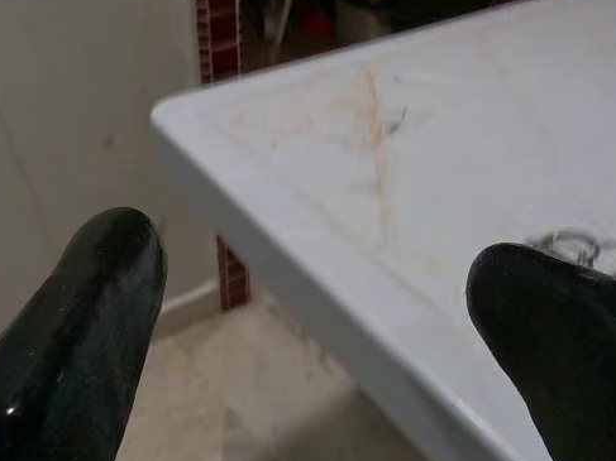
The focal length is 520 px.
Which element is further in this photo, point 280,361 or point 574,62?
point 280,361

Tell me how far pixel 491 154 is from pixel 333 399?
2.391 ft

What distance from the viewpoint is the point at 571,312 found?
77mm

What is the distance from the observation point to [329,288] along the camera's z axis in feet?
0.73

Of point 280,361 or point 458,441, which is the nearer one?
point 458,441

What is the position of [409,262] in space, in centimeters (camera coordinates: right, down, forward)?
(4.6, 1.4, 23.8)

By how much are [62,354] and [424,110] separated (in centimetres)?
32.5

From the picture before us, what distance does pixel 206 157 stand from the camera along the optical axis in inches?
11.59

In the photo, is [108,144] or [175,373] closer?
[108,144]

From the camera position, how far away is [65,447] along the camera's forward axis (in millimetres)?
61

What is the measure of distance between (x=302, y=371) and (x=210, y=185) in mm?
761

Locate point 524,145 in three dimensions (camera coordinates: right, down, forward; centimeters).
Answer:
(13.5, -5.3, 32.5)

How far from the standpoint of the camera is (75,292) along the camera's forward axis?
7.0cm

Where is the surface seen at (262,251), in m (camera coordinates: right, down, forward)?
(-0.023, 0.010, 0.256)

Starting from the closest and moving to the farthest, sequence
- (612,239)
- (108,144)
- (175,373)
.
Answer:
(612,239) → (108,144) → (175,373)

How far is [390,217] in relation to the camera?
26.1 cm

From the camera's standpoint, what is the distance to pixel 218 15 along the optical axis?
0.73 metres

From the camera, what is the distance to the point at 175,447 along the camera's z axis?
2.856 feet

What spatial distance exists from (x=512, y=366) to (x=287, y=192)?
0.633ft

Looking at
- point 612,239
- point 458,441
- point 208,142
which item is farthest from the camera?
point 208,142

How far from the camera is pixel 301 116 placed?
13.18 inches

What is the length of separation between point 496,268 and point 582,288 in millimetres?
21

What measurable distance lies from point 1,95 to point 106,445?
2.387 ft
